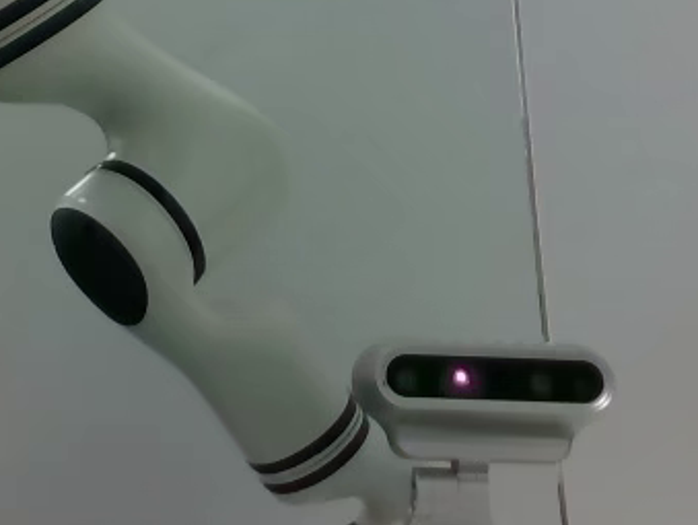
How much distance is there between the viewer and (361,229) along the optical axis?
32.34 inches

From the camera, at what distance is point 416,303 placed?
826 millimetres

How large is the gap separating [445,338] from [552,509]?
129mm

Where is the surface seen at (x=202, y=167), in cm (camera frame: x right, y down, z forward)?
(-6.6, -4.3, 55.6)

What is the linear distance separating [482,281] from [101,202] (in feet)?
1.159

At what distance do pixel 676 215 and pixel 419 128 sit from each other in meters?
0.173

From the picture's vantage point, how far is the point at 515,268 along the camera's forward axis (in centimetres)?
82.7

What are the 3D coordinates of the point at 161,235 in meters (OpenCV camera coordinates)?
(-0.082, -0.011, 0.540)

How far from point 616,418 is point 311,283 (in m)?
0.214

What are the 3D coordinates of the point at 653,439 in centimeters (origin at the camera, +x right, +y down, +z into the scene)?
(19.4, 11.3, 83.6)

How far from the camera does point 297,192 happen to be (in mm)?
819

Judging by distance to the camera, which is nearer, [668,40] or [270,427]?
[270,427]

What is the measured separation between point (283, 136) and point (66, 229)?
11.82 inches

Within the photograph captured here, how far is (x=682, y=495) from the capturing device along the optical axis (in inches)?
33.05

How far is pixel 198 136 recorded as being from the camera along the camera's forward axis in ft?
1.826

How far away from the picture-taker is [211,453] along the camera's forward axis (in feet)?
2.796

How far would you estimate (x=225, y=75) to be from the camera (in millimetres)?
812

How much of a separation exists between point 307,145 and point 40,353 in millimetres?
233

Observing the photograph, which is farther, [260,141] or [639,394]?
[639,394]

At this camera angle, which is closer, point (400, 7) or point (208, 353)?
point (208, 353)

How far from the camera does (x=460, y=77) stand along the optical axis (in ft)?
2.685
